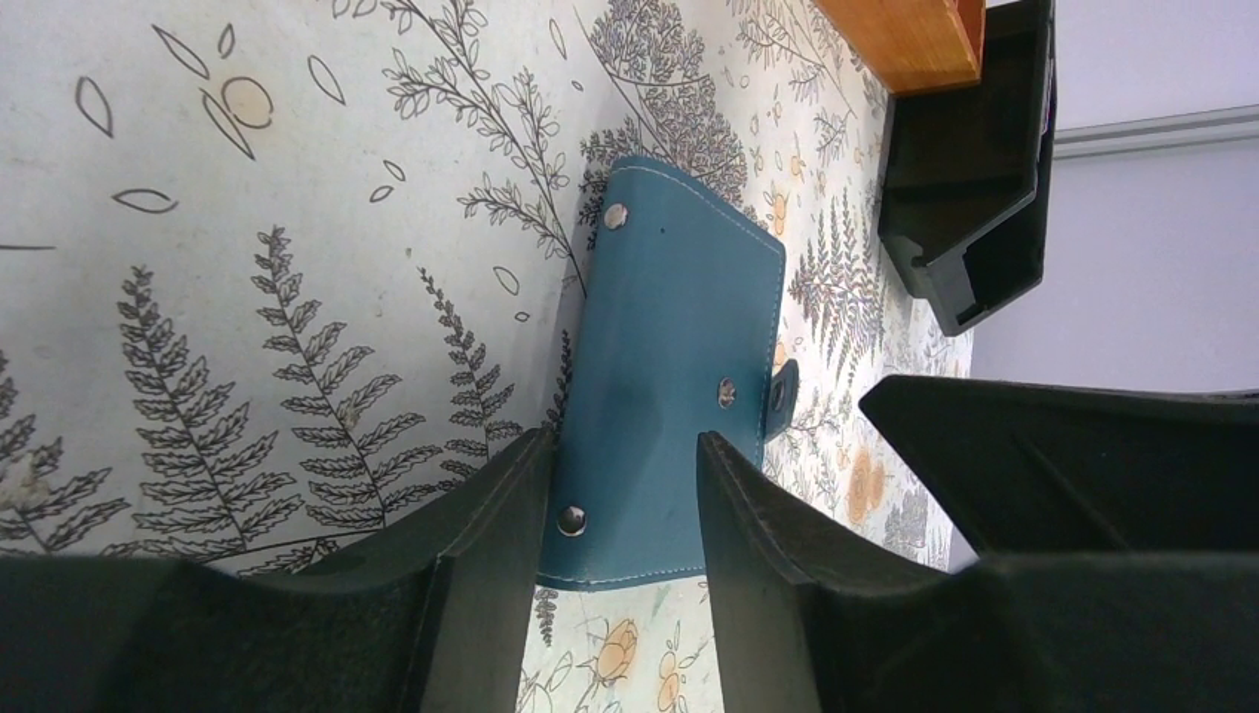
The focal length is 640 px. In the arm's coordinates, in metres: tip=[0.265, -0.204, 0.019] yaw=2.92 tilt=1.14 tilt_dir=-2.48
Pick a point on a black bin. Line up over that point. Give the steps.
Black bin: pixel (968, 156)
Spot straight below the gripper: (618, 442)
Error right in the image ≈ 0.280 m
Error up in the image ≈ 0.114 m
Image right, in the arm's axes = (cos(yaw), sin(yaw)) = (cos(2.92), sin(2.92)) = (-0.976, 0.220)
Image up, in the arm's axes = (-sin(yaw), cos(yaw)) = (-0.220, -0.976)
Move = error right · image right + error up · image up = 0.280 · (-0.976, 0.220) + 0.114 · (-0.220, -0.976) = (-0.298, -0.050) m
New position = tip + move = (0.265, -0.204) + (-0.298, -0.050) = (-0.033, -0.254) m
Distance to move = √((-0.298)² + (-0.050)²) = 0.302 m
Lined up already (within 0.02 m)? 0.302 ≥ 0.02, so no
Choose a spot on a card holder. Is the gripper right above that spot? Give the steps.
Card holder: pixel (674, 382)
Spot straight below the gripper: (618, 442)
Error right in the image ≈ 0.022 m
Error up in the image ≈ 0.012 m
Image right, in the arm's axes = (cos(yaw), sin(yaw)) = (cos(2.92), sin(2.92)) = (-0.976, 0.220)
Image up, in the arm's axes = (-sin(yaw), cos(yaw)) = (-0.220, -0.976)
Move = error right · image right + error up · image up = 0.022 · (-0.976, 0.220) + 0.012 · (-0.220, -0.976) = (-0.024, -0.007) m
New position = tip + move = (0.265, -0.204) + (-0.024, -0.007) = (0.241, -0.211) m
Distance to move = √((-0.024)² + (-0.007)²) = 0.025 m
Lined up (within 0.02 m)? 0.025 ≥ 0.02, so no
